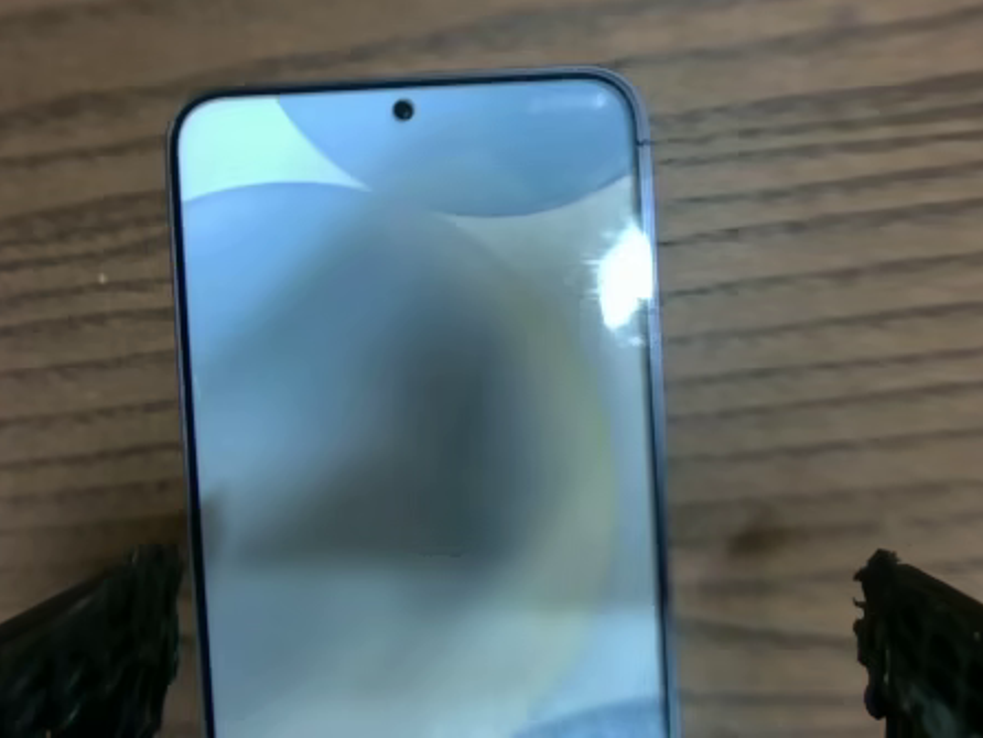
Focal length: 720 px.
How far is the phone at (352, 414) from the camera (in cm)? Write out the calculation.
True span ≈ 8.0 cm
Opposite edges: (183, 423), (659, 400)
Span in the image = sqrt((659 - 183)^2 + (423 - 400)^2) = 477 px
Depth = focal length * true span / span in the image = 720 * 8.0 / 477 = 12.1 cm
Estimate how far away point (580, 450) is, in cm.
12.2
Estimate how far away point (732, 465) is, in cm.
12.3
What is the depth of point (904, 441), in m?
0.124
